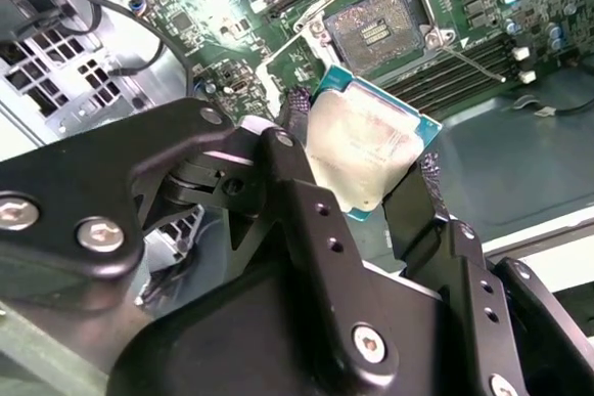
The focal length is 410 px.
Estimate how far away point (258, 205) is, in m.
0.111
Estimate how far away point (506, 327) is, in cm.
8.4
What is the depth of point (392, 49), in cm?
30.0
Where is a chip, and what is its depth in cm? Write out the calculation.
Position in the image: (373, 32)
Edges: (337, 48), (411, 13)
Span in pixels = sqrt((411 - 337)^2 + (48 - 13)^2) = 82 px
Physical span: about 5.7 cm
Depth = focal length * physical span / span in pixels = 410 * 5.7 / 82 = 28.5 cm
